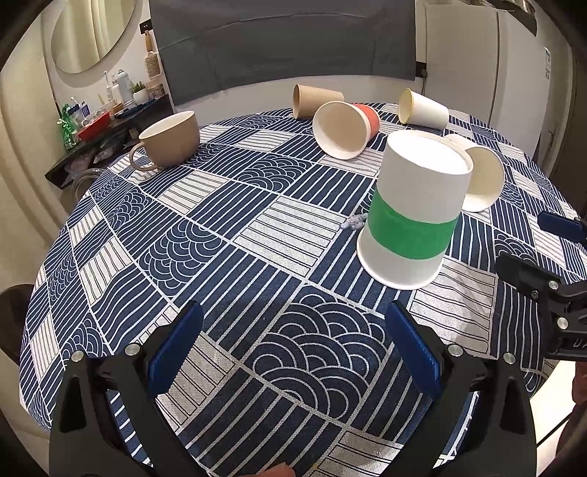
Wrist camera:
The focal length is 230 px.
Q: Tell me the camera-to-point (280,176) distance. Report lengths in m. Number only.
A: 0.257
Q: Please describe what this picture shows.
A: A black gripper reaches over a patterned table holding a beige mug and several cups, some of them lying on their sides.
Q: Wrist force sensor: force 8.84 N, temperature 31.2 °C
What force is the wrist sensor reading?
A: 8.84 N
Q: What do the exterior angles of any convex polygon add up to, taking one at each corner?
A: They add up to 360 degrees.
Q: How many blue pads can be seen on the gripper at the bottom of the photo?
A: There are two blue pads.
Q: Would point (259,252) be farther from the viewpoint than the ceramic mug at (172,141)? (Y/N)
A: N
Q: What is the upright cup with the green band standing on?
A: It is standing on a navy and white patterned tablecloth.
